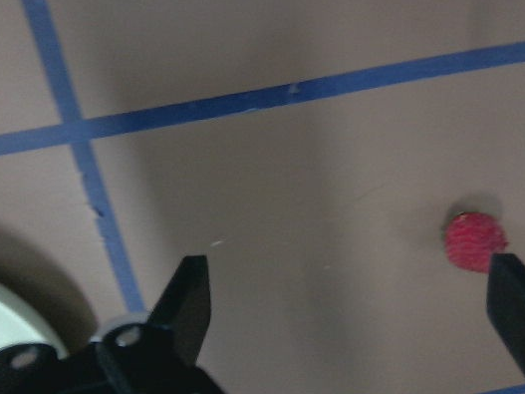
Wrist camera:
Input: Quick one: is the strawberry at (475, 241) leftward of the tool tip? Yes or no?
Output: no
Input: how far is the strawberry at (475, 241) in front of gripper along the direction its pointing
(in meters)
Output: Roughly 0.071 meters.
